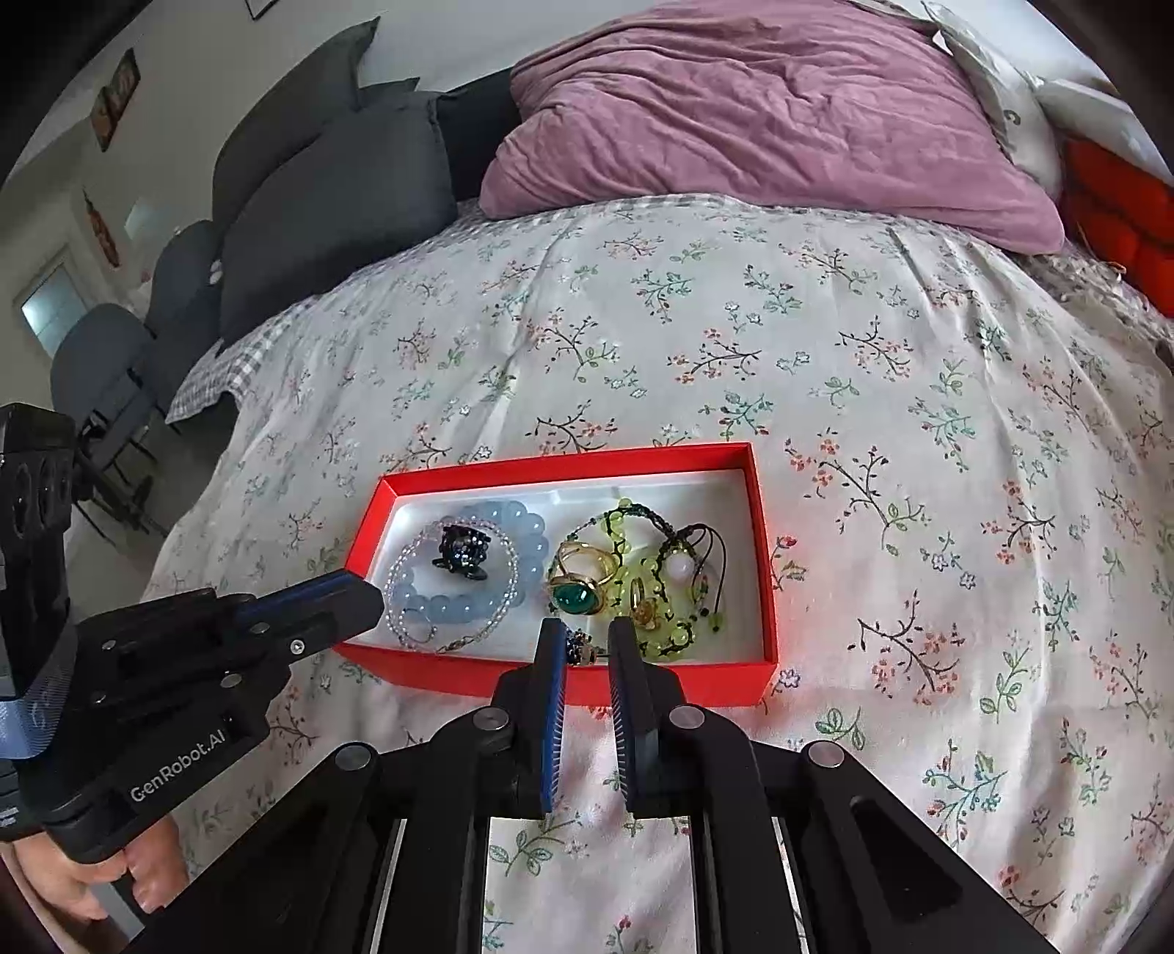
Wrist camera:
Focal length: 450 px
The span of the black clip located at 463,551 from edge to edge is 2.1 cm.
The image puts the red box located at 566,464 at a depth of 19.6 cm.
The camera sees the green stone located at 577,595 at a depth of 16.2 cm.
